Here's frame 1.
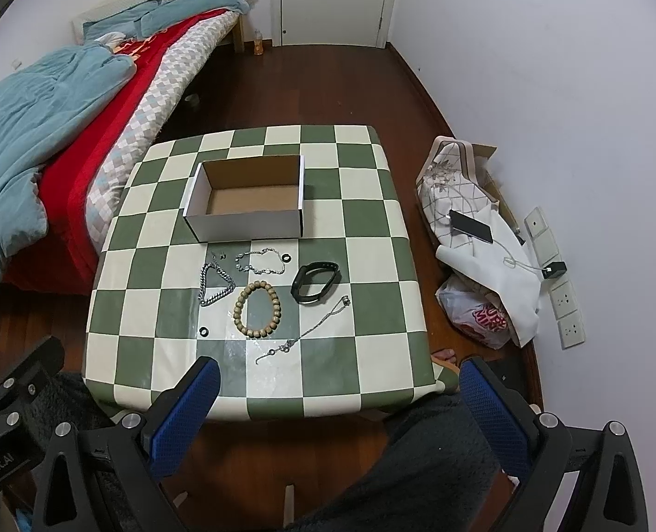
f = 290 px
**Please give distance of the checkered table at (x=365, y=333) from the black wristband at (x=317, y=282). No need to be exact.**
10 centimeters

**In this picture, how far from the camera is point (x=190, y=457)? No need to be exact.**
62 centimeters

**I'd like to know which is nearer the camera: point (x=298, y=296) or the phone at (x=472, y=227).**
Point (x=298, y=296)

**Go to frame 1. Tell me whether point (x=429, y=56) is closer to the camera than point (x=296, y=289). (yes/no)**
No

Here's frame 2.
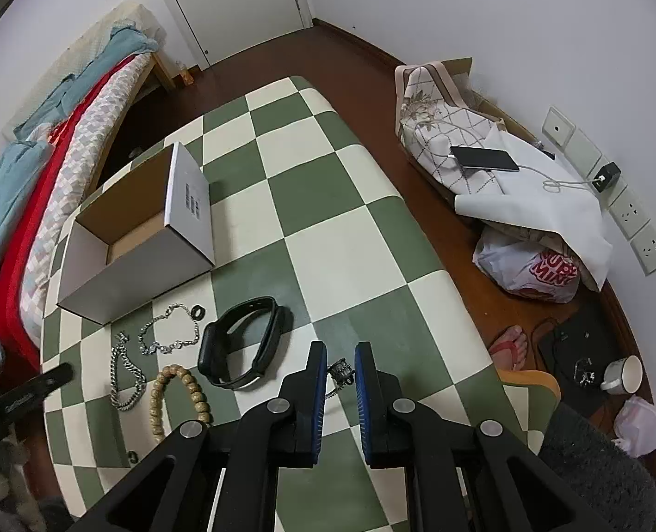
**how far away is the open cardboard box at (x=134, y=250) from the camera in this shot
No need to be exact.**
18 centimeters

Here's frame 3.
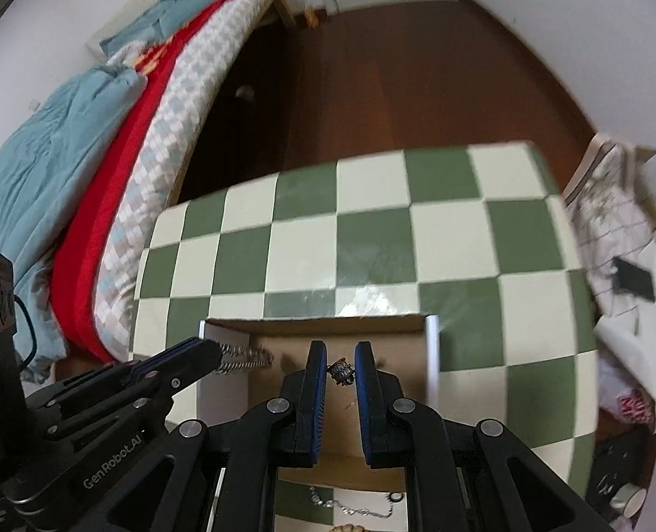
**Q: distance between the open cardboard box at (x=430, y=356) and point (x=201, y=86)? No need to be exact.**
76 centimeters

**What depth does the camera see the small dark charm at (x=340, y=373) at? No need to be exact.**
14 centimeters

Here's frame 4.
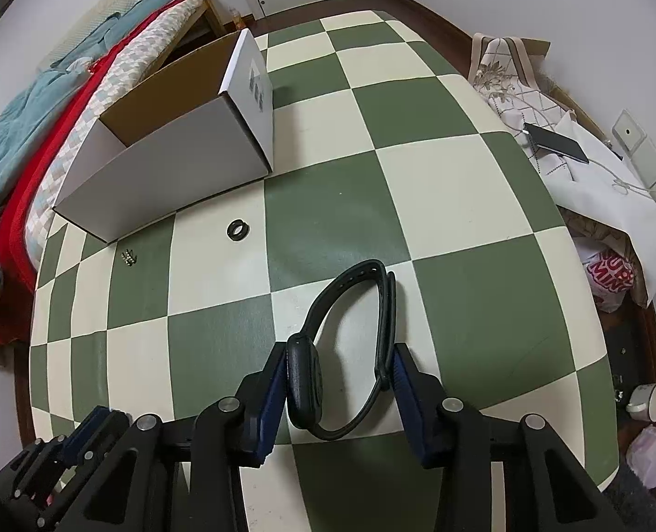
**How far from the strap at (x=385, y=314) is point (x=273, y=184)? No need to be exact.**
11 centimeters

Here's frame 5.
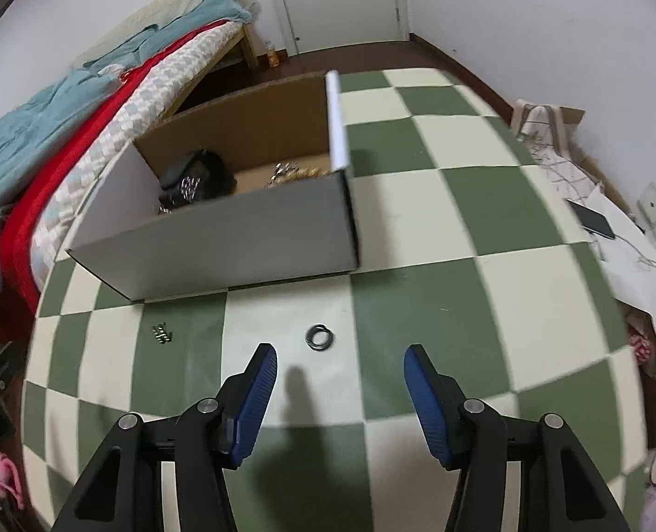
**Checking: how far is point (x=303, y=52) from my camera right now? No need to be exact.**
168 centimeters

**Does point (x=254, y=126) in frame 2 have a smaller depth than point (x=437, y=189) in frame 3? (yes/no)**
No

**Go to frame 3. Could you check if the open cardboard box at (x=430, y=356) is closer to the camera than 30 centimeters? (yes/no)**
Yes

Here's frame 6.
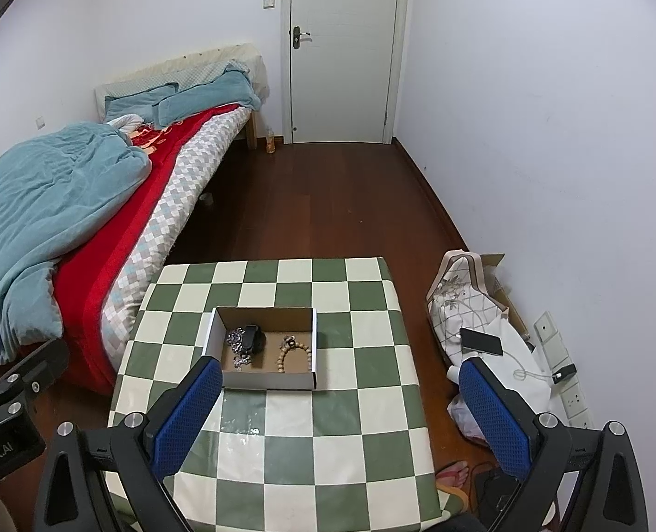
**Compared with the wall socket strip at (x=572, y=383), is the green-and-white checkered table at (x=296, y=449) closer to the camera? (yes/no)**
Yes

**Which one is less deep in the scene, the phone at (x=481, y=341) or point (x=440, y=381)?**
The phone at (x=481, y=341)

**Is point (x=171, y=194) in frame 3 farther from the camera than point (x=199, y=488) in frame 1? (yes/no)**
No

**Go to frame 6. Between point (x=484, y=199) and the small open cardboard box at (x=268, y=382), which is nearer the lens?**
The small open cardboard box at (x=268, y=382)

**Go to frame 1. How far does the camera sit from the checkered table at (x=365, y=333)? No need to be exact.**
38 centimeters

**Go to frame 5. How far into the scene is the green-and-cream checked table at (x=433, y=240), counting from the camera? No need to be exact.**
16 centimeters

